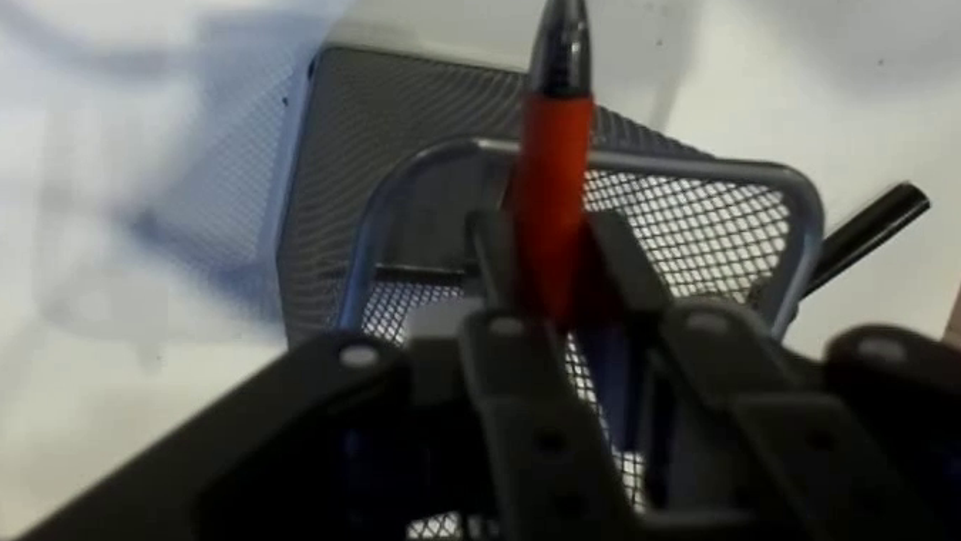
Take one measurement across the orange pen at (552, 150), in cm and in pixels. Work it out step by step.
True size ≈ 1.0 cm
Edges: (520, 147), (588, 155)
Size in the image = √((588 - 520)² + (155 - 147)²) = 68 px
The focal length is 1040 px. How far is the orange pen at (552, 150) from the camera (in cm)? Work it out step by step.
Distance = focal length × true size / size in the image = 1040 × 1.0 / 68 = 15.3 cm
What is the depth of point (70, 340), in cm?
30.1
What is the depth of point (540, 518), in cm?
8.8
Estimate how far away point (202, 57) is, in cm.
27.6
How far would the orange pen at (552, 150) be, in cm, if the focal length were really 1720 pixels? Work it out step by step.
Distance = focal length × true size / size in the image = 1720 × 1.0 / 68 = 25.3 cm
